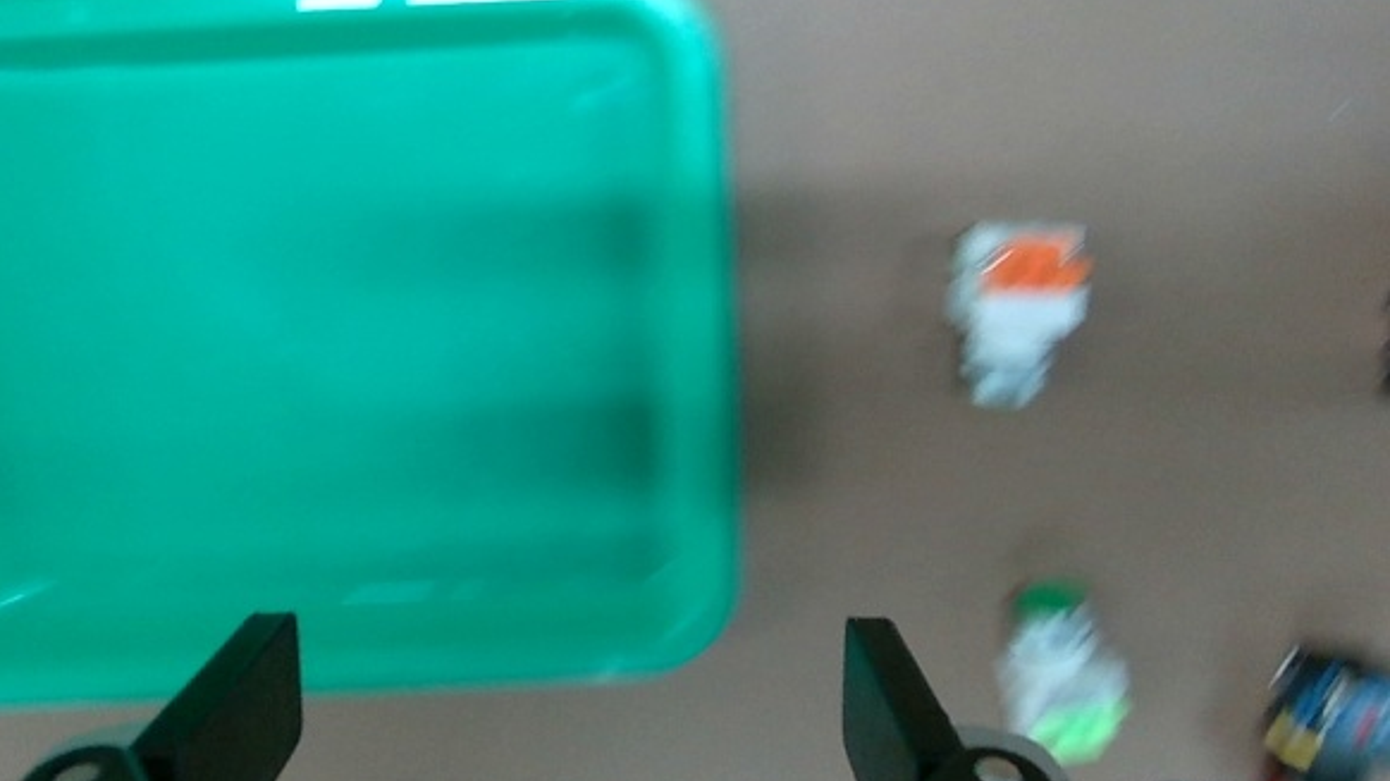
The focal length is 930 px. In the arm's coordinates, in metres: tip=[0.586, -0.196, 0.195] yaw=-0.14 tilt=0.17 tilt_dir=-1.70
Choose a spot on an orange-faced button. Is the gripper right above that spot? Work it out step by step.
Orange-faced button: pixel (1021, 314)
Going straight down, the gripper lands at: (604, 315)
Error right in the picture ≈ 0.155 m
Error up in the picture ≈ 0.001 m
Picture right, in the arm's axes = (cos(yaw), sin(yaw)) = (cos(-0.14), sin(-0.14)) = (0.990, -0.140)
Picture up, in the arm's axes = (-sin(yaw), cos(yaw)) = (0.140, 0.990)
Move = error right × picture right + error up × picture up = 0.155 × (0.990, -0.140) + 0.001 × (0.140, 0.990) = (0.154, -0.021) m
Target = tip + move = (0.586, -0.196) + (0.154, -0.021) = (0.740, -0.217) m
Distance to move = √(0.154² + (-0.021)²) = 0.155 m
Lined up (within 0.02 m)? 0.155 ≥ 0.02, so no
